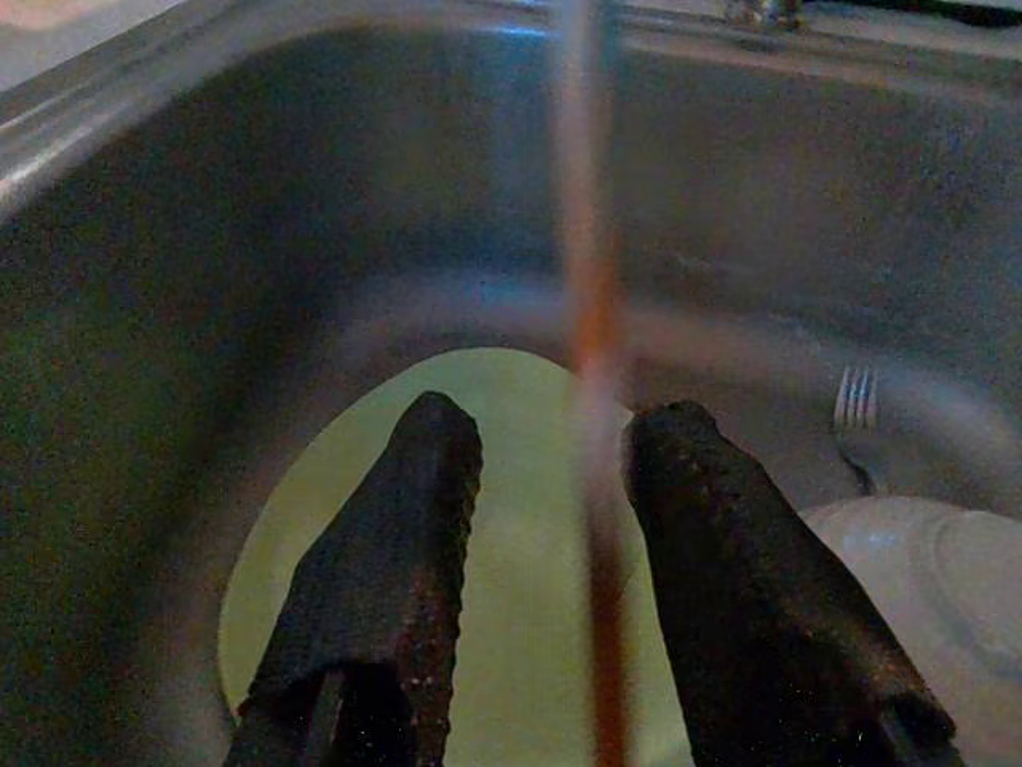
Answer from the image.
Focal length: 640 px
Give the depth of the fork at (856,411) relative to the camera. [centimetres] Format: JSON Answer: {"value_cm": 38.9}
Can you estimate how wide the fork at (856,411) actually is, in centimetres? Format: JSON Answer: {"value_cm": 2.5}
